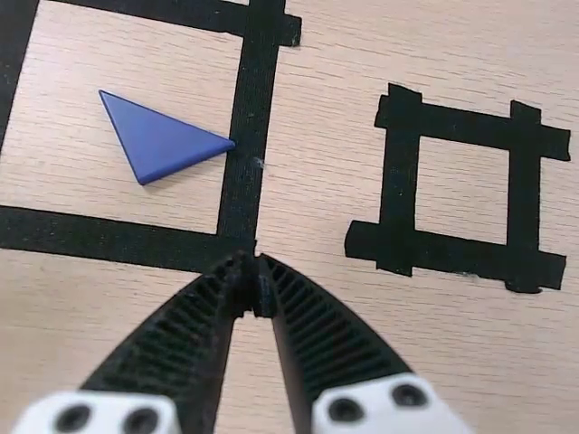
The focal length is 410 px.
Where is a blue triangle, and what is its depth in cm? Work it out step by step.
Pixel: (163, 141)
Edges: (141, 185), (168, 115)
Apparent span = √((168 − 141)² + (185 − 115)²) = 75 px
Physical span ≈ 3.4 cm
Distance from the camera = focal length × physical span / apparent span = 410 × 3.4 / 75 = 18.6 cm
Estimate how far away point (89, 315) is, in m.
0.179
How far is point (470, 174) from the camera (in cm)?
21.5
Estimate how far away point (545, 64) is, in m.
0.232
